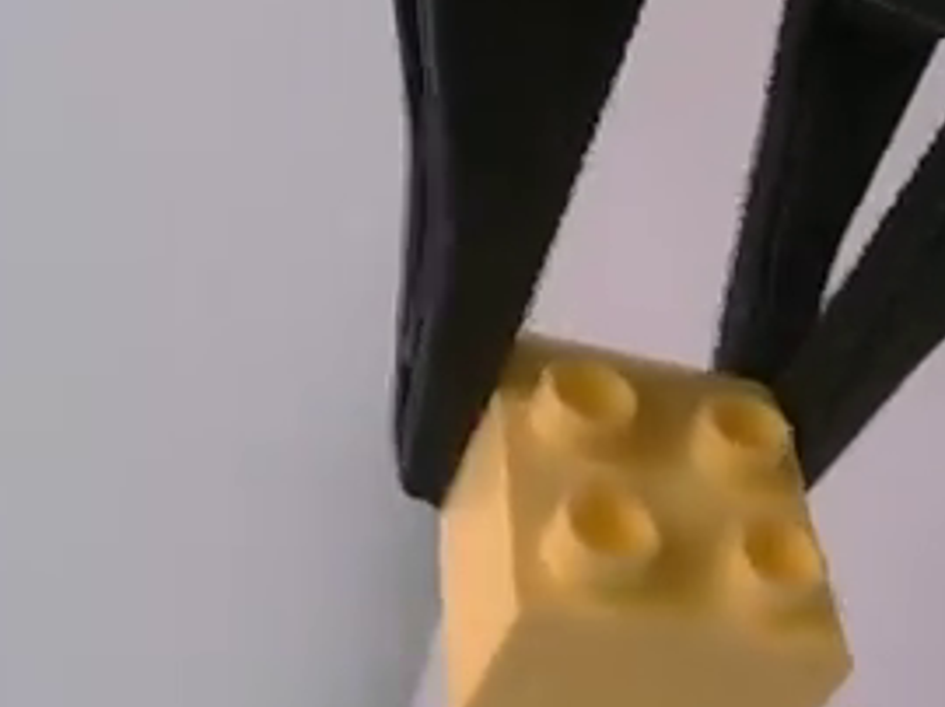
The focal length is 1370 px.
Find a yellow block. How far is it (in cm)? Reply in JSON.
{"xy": [649, 572], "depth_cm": 11.4}
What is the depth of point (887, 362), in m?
0.13
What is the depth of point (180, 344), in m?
0.44
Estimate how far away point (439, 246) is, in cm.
11.7
